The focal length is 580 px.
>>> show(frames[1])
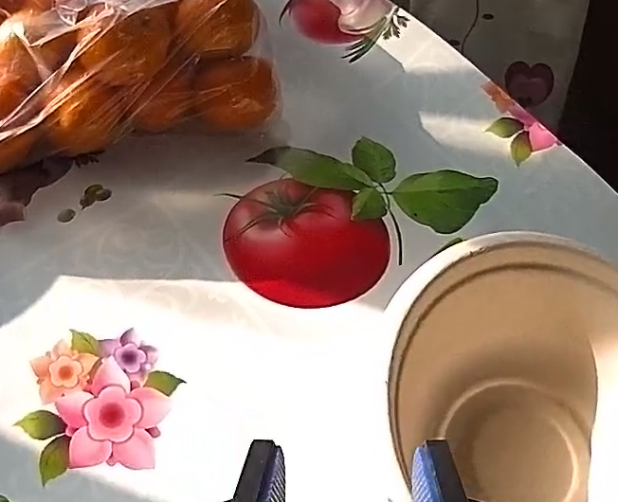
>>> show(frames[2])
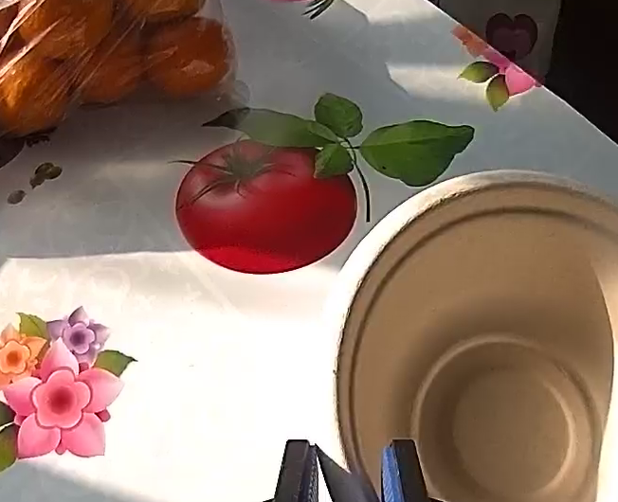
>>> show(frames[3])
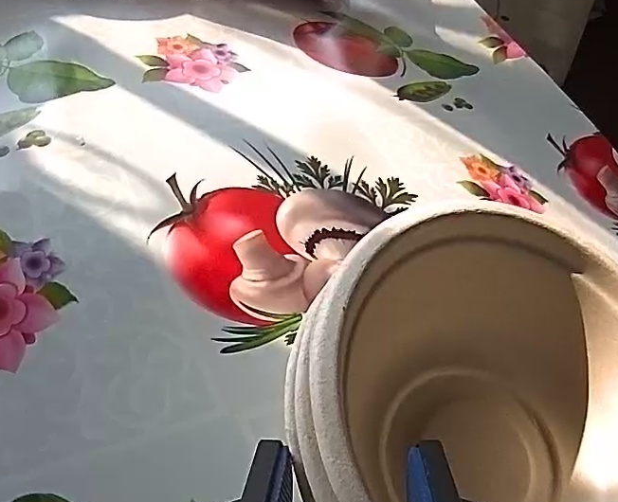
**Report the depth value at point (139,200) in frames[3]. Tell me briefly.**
21.7 centimetres, roughly.

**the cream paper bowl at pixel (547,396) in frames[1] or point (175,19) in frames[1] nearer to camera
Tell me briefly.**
The cream paper bowl at pixel (547,396) in frames[1] is closer to the camera.

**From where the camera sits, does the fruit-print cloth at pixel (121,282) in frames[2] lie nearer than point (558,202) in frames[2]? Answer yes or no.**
No.

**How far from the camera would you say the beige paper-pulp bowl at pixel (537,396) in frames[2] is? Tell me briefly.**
Maybe 17.0 centimetres.

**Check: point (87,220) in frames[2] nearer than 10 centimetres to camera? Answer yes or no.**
No.

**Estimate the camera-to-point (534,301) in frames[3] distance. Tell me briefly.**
17.0 centimetres.

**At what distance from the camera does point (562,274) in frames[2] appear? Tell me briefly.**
Around 16.6 centimetres.

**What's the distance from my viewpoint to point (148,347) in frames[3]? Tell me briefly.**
That's 17.7 centimetres.

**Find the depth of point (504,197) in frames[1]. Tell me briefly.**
26.5 centimetres, roughly.

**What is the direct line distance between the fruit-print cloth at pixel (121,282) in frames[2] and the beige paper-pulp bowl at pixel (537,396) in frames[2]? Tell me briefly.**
I'd say 14.4 centimetres.

